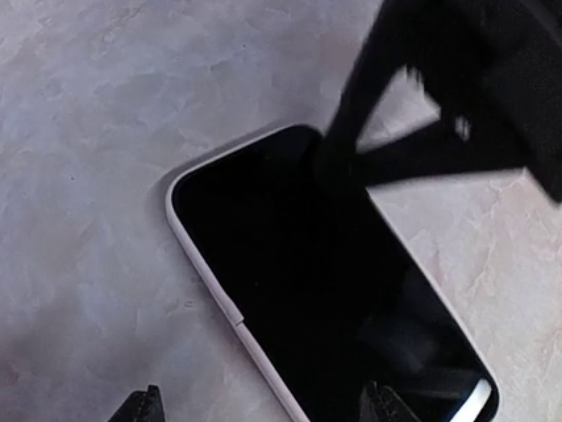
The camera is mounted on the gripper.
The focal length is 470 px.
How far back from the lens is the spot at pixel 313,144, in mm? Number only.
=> 192
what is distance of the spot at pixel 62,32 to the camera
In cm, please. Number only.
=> 21.0
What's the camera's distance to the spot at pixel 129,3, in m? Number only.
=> 0.226
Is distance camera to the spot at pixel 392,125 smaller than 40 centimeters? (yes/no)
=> Yes.
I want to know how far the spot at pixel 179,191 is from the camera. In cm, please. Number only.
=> 17.3
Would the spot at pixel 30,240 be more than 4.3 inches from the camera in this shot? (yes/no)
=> Yes.
